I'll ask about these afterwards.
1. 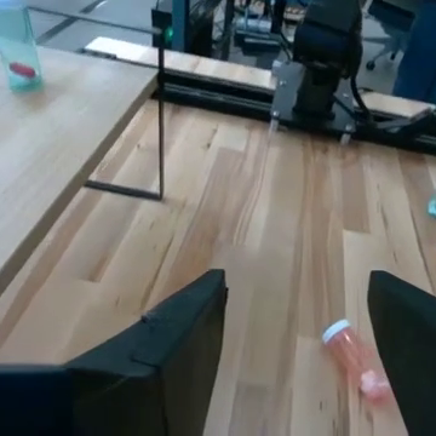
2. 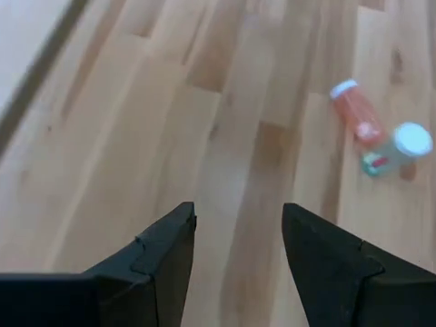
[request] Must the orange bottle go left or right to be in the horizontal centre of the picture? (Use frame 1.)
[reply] Left.
